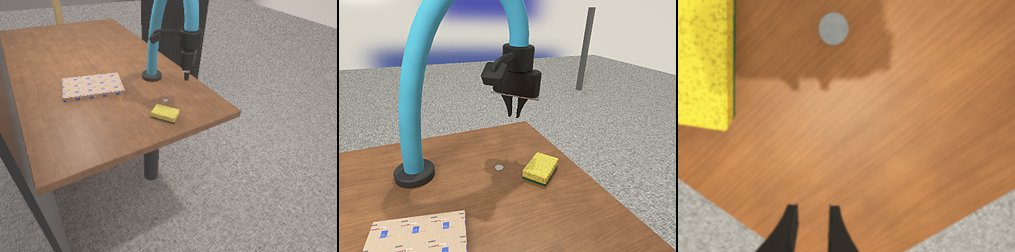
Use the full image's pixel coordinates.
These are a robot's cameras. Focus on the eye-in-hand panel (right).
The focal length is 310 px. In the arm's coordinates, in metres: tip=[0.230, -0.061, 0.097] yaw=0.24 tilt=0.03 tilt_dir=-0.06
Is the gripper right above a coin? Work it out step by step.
Coin: at (834, 28)
Going straight down, the gripper lands at: (818, 125)
Offset right in the image: about 0.011 m
Offset up in the image: about 0.075 m
Image right, in the arm's axes = (cos(yaw), sin(yaw)) = (cos(0.24), sin(0.24)) = (0.971, 0.238)
Image up, in the arm's axes = (-sin(yaw), cos(yaw)) = (-0.238, 0.971)
Move = offset right * image right + offset up * image up = 0.011 * (0.971, 0.238) + 0.075 * (-0.238, 0.971) = (-0.007, 0.075) m
Goal = tip + move = (0.230, -0.061) + (-0.007, 0.075) = (0.223, 0.014) m
Distance to move = sqrt((-0.007)^2 + 0.075^2) = 0.075 m
Lined up (within 0.02 m)? 0.075 >= 0.02, so no
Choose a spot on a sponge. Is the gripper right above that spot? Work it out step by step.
Sponge: at (686, 60)
Going straight down, the gripper lands at: (818, 125)
Offset right in the image: about -0.087 m
Offset up in the image: about 0.058 m
Image right, in the arm's axes = (cos(yaw), sin(yaw)) = (cos(0.24), sin(0.24)) = (0.971, 0.238)
Image up, in the arm's axes = (-sin(yaw), cos(yaw)) = (-0.238, 0.971)
Move = offset right * image right + offset up * image up = -0.087 * (0.971, 0.238) + 0.058 * (-0.238, 0.971) = (-0.098, 0.036) m
Goal = tip + move = (0.230, -0.061) + (-0.098, 0.036) = (0.132, -0.025) m
Distance to move = sqrt((-0.098)^2 + 0.036^2) = 0.104 m
Lined up (within 0.02 m)? 0.104 >= 0.02, so no
